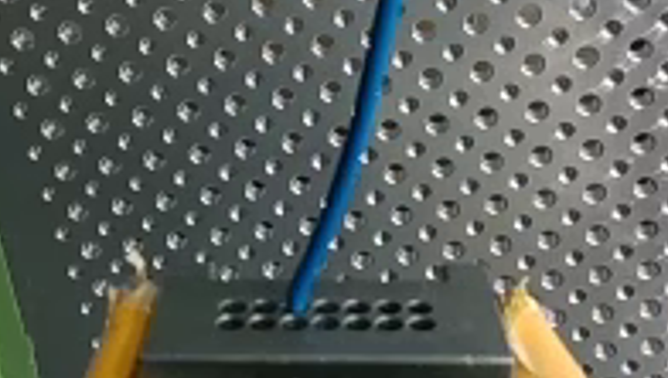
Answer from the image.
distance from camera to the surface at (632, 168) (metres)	0.42
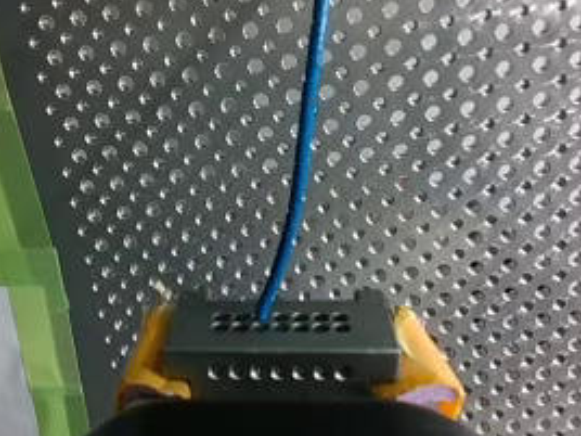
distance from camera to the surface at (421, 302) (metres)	0.43
